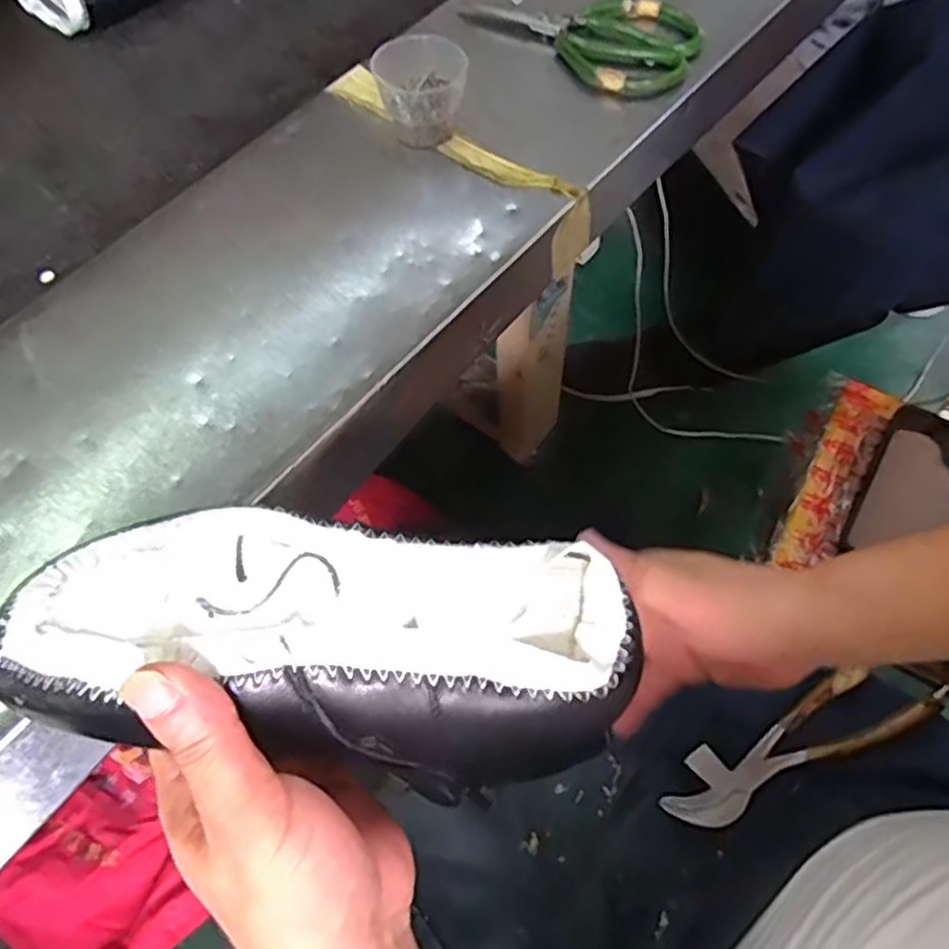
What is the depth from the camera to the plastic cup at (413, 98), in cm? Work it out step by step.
Edge pixels: (419, 33), (419, 148)
Physical span parallel to the image plane ~ 8.2 cm
Apparent span = 148 - 33 = 115 px
Focal length ~ 740 px
Depth = focal length * physical span / apparent span = 740 * 8.2 / 115 = 52.8 cm
